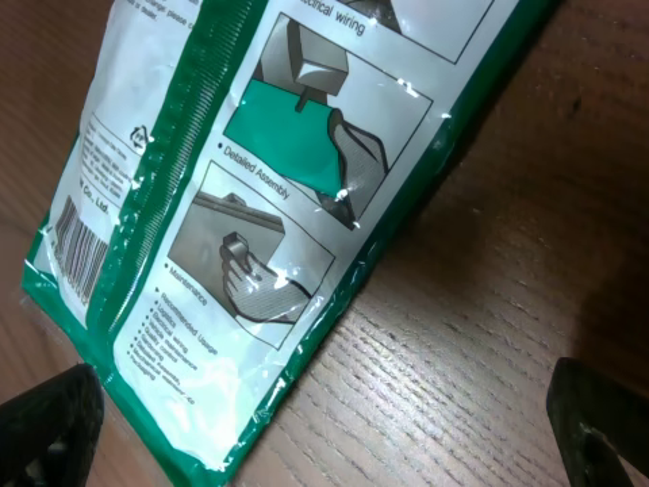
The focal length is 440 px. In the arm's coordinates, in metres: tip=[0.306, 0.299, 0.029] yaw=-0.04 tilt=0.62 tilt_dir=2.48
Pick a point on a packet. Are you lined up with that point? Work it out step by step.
Packet: pixel (277, 114)
Going straight down, the gripper lands at: (386, 351)
Offset right in the image ≈ -0.029 m
Offset up in the image ≈ 0.068 m
Image right, in the arm's axes = (cos(yaw), sin(yaw)) = (cos(-0.04), sin(-0.04)) = (0.999, -0.040)
Image up, in the arm's axes = (-sin(yaw), cos(yaw)) = (0.040, 0.999)
Move = offset right · image right + offset up · image up = -0.029 · (0.999, -0.040) + 0.068 · (0.040, 0.999) = (-0.026, 0.069) m
Goal = tip + move = (0.306, 0.299) + (-0.026, 0.069) = (0.280, 0.368) m
Distance to move = √((-0.026)² + 0.069²) = 0.074 m
Lined up (within 0.02 m)? 0.074 ≥ 0.02, so no
